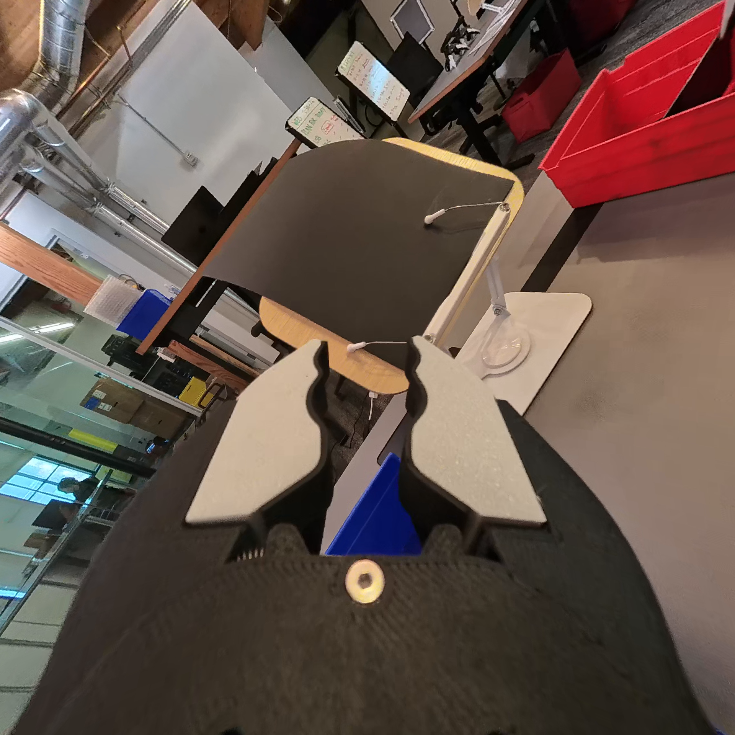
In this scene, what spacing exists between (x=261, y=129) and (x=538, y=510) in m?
5.06

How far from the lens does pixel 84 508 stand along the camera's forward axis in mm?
3044

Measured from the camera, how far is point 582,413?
0.35 m

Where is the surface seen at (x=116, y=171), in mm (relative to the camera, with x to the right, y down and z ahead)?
(-2754, -2146, 3379)

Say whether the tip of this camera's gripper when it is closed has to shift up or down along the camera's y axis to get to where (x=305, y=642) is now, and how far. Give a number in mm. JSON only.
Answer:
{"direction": "down", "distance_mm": 49}

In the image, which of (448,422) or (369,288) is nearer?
(448,422)

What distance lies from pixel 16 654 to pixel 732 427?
566.7 cm

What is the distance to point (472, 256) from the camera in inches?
14.40

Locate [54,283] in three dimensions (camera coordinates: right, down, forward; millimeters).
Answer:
(-1966, -531, 1940)

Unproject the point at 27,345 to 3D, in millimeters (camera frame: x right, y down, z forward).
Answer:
(-3815, -243, 3459)

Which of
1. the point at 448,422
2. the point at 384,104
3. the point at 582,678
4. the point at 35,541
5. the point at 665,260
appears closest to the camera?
the point at 582,678

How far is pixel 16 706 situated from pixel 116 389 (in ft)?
11.72

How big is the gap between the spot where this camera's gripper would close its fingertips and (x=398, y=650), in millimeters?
112

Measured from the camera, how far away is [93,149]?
128.58 inches

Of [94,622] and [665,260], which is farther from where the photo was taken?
[665,260]

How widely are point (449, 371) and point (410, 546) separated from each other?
1.312 feet

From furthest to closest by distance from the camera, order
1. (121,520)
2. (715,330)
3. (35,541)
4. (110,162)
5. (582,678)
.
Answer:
1. (35,541)
2. (110,162)
3. (715,330)
4. (121,520)
5. (582,678)

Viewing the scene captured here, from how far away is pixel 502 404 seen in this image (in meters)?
0.09

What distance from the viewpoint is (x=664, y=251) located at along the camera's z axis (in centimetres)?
38.4

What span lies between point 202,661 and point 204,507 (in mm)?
27

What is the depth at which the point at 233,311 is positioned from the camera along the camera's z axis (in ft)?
13.33

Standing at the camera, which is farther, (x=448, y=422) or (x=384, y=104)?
(x=384, y=104)

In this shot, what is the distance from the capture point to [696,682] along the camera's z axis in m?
0.21

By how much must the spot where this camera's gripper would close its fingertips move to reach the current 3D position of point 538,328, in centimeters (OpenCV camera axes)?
(25.1, -4.6, 31.3)

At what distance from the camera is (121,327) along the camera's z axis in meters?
1.28

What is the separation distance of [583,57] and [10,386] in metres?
6.69

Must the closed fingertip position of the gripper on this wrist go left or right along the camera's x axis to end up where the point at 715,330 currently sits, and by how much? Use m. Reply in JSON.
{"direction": "right", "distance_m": 0.345}
